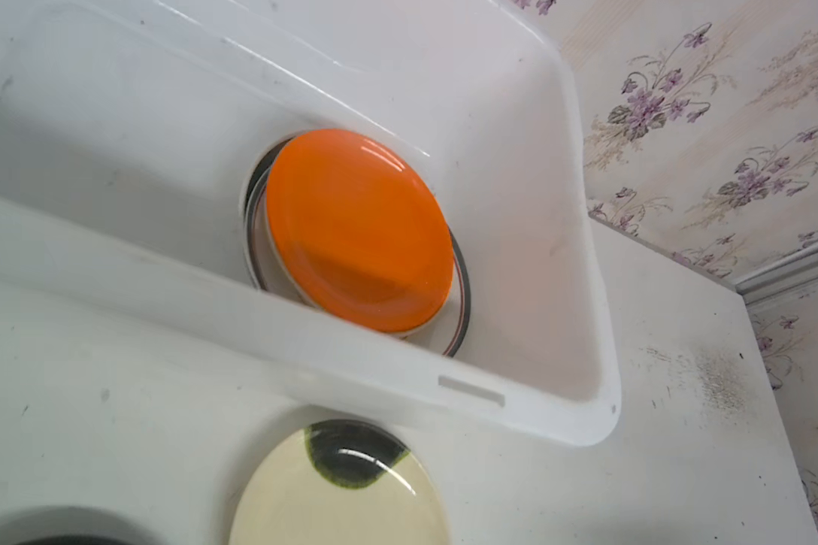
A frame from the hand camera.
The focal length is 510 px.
Operator: Would a 80 millimetres slot accommodate the orange plate widthwise?
Robot: Nope.
